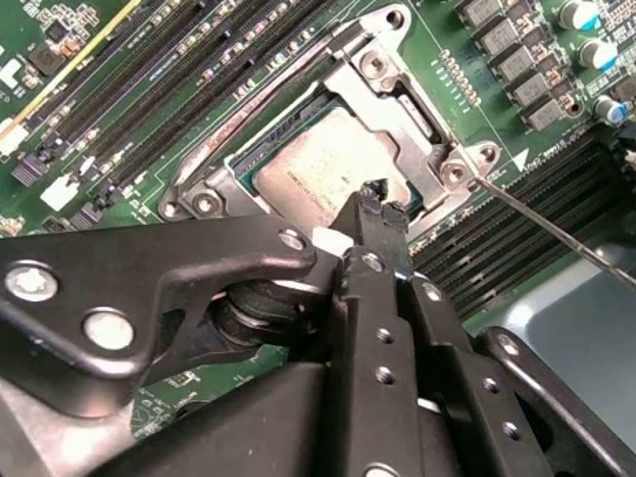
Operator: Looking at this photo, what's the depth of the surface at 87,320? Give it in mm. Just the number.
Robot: 70
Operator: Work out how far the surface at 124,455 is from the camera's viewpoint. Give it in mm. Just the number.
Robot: 62
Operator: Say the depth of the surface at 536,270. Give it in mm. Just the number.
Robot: 211
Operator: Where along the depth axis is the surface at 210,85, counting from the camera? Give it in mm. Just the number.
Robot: 167
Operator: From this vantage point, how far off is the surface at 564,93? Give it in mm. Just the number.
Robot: 178
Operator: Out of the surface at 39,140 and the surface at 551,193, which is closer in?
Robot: surface at 39,140
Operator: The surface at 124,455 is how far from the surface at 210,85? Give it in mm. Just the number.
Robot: 127
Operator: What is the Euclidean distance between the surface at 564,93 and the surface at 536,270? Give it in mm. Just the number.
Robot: 69
